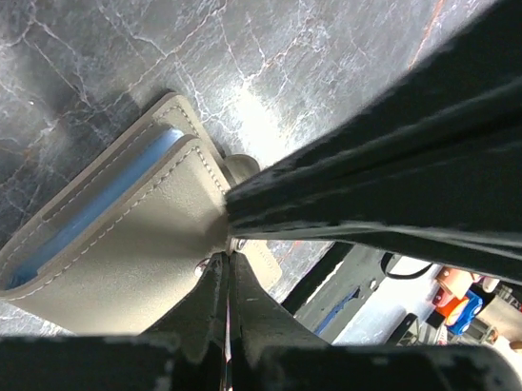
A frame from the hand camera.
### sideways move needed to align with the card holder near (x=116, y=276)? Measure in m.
0.033 m to the left

